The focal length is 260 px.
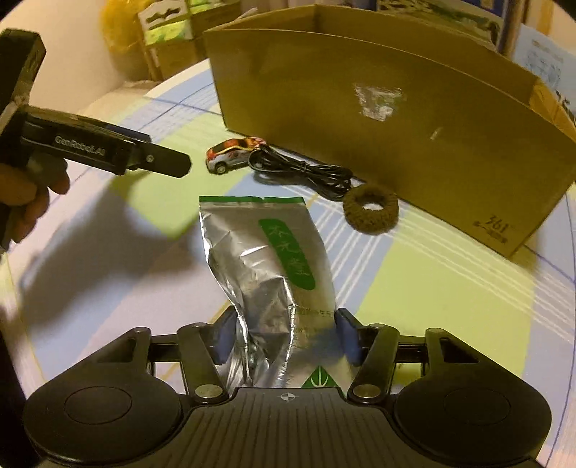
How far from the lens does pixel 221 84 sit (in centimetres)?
22.5

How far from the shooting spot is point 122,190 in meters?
0.207

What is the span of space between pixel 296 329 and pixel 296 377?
2.1 cm

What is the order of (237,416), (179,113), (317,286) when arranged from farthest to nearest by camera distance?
(179,113) → (317,286) → (237,416)

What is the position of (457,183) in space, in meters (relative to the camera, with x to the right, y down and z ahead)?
(0.123, -0.048, 0.163)

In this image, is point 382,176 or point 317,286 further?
point 382,176

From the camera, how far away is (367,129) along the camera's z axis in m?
0.180

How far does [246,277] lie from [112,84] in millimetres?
1819

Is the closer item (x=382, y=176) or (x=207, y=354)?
(x=207, y=354)

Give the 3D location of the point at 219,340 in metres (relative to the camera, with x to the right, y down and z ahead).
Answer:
(-0.025, 0.033, 0.093)

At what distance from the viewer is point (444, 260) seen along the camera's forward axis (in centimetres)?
16.0

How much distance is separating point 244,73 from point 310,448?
0.253 meters

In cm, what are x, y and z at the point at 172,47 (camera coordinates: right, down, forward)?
(-50.7, -88.8, 85.9)

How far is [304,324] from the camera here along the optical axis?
11.2 centimetres

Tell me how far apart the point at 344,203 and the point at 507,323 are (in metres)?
0.144

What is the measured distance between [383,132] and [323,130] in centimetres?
5.2

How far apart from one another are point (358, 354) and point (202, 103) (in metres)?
0.328

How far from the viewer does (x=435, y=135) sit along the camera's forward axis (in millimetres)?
150

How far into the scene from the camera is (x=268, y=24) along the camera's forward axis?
0.775 ft

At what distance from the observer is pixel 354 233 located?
17.4cm

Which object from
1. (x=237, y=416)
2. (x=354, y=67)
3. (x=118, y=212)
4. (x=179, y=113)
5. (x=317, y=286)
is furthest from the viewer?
(x=179, y=113)

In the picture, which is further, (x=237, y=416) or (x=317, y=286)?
(x=317, y=286)

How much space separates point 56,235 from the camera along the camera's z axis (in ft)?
0.601
